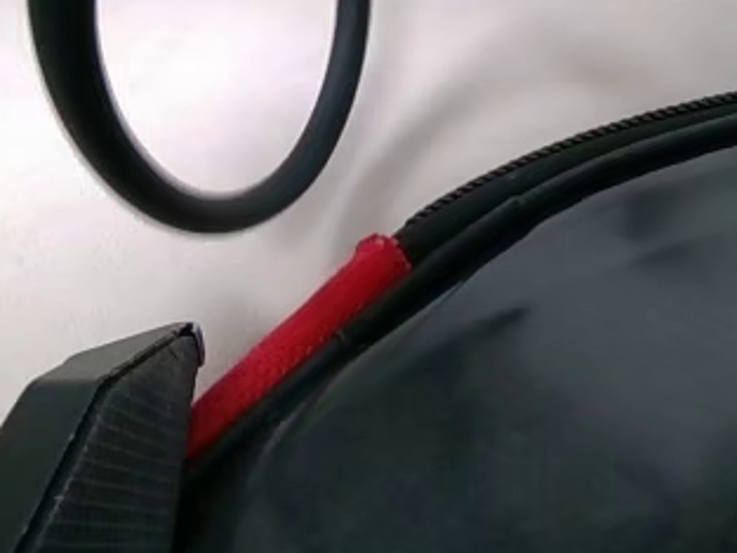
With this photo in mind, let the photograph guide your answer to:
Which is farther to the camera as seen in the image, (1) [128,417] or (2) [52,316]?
(2) [52,316]

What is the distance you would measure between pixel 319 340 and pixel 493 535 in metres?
0.027

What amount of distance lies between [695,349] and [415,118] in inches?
2.17

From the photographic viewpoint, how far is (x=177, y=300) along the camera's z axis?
0.118m

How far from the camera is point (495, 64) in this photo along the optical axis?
14.3 centimetres

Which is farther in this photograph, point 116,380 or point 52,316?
point 52,316

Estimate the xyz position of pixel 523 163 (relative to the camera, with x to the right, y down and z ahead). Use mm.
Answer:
(20, -14, 116)

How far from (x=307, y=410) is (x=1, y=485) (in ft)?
0.118

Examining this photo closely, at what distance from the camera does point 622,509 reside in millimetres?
94

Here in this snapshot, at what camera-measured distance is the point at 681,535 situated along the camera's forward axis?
9.3cm

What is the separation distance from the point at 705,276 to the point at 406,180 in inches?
1.73

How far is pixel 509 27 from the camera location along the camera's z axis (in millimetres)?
147

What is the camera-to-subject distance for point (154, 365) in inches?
3.40

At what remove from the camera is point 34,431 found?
7.3 cm

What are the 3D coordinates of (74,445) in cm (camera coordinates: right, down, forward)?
(-2.2, 1.3, 7.1)

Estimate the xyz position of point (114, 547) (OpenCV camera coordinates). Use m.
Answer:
(-0.020, 0.021, 0.074)

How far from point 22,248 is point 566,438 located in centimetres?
7.2

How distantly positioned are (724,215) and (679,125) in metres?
0.013

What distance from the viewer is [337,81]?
136 mm

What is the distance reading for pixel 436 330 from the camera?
0.331 feet
